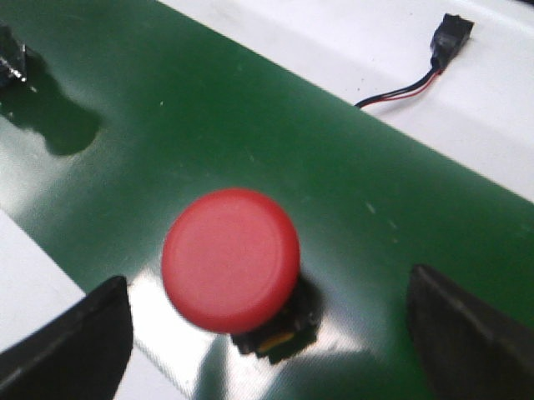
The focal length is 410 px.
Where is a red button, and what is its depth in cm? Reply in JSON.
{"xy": [230, 260], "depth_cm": 10.6}
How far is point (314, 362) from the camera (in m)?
0.161
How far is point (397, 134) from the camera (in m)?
0.192
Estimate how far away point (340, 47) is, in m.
0.307
